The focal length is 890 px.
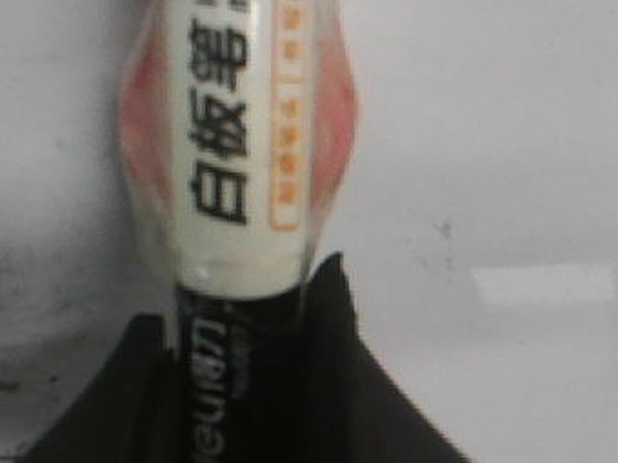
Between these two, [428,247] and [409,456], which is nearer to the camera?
[409,456]

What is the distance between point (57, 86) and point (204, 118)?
1.28 inches

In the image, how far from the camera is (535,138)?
5.09 inches

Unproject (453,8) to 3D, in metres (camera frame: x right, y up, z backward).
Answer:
(0.019, 0.029, -0.117)

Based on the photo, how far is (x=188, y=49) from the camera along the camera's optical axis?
92mm

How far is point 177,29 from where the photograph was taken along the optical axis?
0.303 feet

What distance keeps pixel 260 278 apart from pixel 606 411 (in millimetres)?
84

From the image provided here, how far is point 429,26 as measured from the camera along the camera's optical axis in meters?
0.118

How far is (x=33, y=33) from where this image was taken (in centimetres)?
11.3

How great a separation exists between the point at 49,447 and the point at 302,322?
0.036 meters

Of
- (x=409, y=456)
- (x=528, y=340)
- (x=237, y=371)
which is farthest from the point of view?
(x=528, y=340)

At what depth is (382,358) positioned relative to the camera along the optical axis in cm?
14.8

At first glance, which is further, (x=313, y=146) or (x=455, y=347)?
(x=455, y=347)

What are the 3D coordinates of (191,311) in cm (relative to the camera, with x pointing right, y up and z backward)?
(-1.4, -0.9, -10.6)

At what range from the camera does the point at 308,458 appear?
107 mm

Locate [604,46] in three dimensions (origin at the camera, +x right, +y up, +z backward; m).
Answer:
(0.040, 0.025, -0.122)

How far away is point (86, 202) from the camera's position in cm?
12.7

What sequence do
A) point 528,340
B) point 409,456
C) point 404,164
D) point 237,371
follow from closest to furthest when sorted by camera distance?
1. point 409,456
2. point 237,371
3. point 404,164
4. point 528,340

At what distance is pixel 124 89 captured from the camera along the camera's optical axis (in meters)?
0.103

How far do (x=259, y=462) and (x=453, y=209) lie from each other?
0.048 metres
